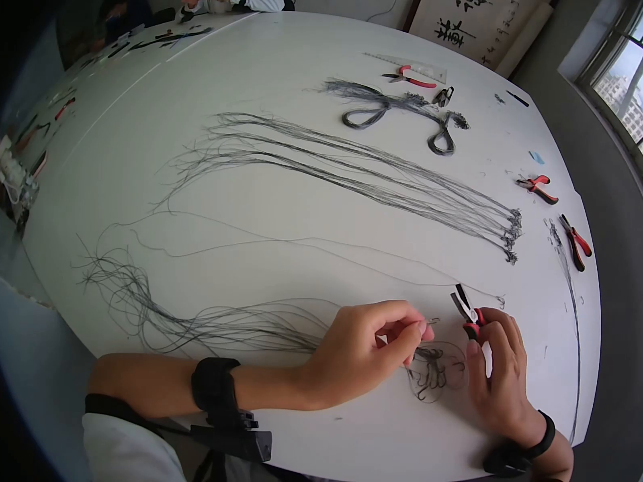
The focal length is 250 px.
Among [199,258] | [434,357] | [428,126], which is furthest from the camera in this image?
[428,126]

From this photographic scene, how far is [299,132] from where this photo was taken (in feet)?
1.073

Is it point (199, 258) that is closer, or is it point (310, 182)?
point (199, 258)

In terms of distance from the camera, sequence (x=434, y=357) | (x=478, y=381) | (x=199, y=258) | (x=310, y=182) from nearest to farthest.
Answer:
(x=478, y=381) → (x=434, y=357) → (x=199, y=258) → (x=310, y=182)

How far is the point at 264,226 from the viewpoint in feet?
0.859

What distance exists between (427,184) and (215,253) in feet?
0.907

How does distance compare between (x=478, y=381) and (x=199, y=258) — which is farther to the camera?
(x=199, y=258)

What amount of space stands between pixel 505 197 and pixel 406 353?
1.056 ft

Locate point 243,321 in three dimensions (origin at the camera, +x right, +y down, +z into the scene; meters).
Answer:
(-0.077, 0.077, 0.223)

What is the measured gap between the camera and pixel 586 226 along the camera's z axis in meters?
0.316

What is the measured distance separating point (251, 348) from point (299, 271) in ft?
0.299

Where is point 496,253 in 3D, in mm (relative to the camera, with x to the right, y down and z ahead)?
(232, 16, 270)

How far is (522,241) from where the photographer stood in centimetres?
28.2

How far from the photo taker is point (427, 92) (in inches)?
16.68

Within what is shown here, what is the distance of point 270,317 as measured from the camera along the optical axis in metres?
0.227

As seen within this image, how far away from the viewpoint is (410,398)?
19.9cm

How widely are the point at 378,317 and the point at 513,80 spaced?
1.857 metres

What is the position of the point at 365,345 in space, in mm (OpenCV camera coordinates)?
(29, 73, 159)

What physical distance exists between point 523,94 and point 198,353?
119.1 cm

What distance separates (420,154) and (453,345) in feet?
0.868

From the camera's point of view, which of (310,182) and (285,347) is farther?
(310,182)

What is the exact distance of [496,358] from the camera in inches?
6.39

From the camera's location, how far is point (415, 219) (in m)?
0.280
